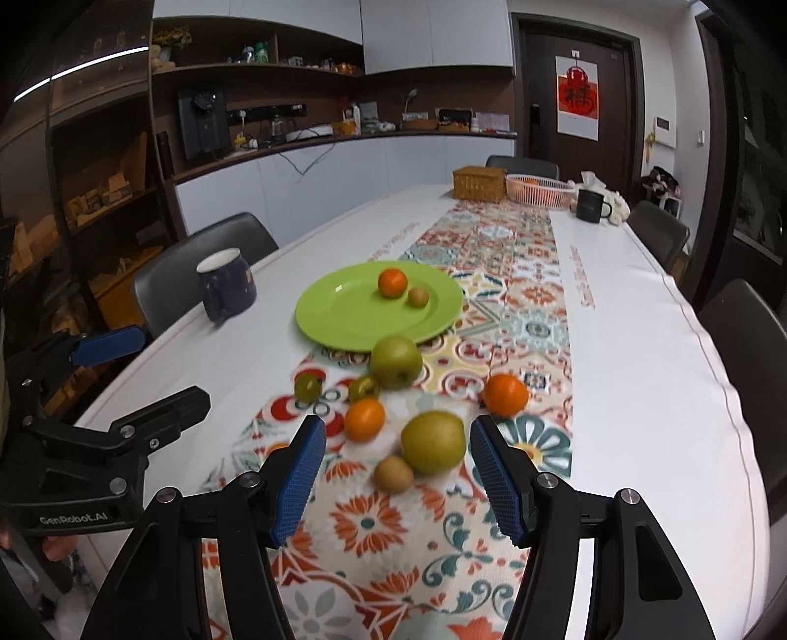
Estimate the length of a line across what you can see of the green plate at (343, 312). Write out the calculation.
Actual size ≈ 21.4 cm
Edge pixels: (296, 320), (461, 290)
Size in the image = √((461 - 296)² + (320 - 290)²) = 168 px
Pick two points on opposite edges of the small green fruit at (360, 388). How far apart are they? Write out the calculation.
Actual size ≈ 2.7 cm
Edge pixels: (348, 391), (378, 385)
Size in the image = √((378 - 348)² + (391 - 385)²) = 31 px
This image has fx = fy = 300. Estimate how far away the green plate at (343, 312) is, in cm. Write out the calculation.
Distance = focal length · actual size / size in the image = 300 · 21.4 / 168 = 38.2 cm
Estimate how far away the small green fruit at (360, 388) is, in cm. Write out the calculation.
Distance = focal length · actual size / size in the image = 300 · 2.7 / 31 = 26.1 cm
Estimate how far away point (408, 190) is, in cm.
105.1
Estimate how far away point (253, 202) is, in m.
1.024
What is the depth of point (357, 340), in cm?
32.5
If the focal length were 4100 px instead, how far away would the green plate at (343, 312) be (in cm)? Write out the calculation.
Distance = focal length · actual size / size in the image = 4100 · 21.4 / 168 = 522.3 cm
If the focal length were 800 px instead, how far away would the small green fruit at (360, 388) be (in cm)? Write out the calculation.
Distance = focal length · actual size / size in the image = 800 · 2.7 / 31 = 69.7 cm
